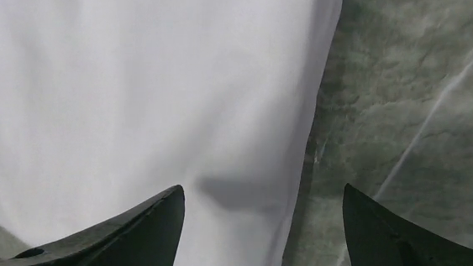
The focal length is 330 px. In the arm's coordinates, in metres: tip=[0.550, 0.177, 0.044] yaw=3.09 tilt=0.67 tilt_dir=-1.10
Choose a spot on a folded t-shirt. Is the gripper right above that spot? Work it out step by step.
Folded t-shirt: pixel (149, 80)
Going straight down, the gripper lands at: (262, 193)
Offset right in the picture ~ -0.055 m
Offset up in the picture ~ 0.049 m
Picture right, in the arm's axes = (cos(yaw), sin(yaw)) = (cos(3.09), sin(3.09)) = (-0.999, 0.052)
Picture up, in the arm's axes = (-sin(yaw), cos(yaw)) = (-0.052, -0.999)
Move = offset right * picture right + offset up * picture up = -0.055 * (-0.999, 0.052) + 0.049 * (-0.052, -0.999) = (0.052, -0.052) m
Goal = tip + move = (0.550, 0.177) + (0.052, -0.052) = (0.602, 0.125) m
Length of the move = sqrt(0.052**2 + (-0.052)**2) = 0.074 m
Lined up (within 0.02 m)? 0.074 >= 0.02, so no
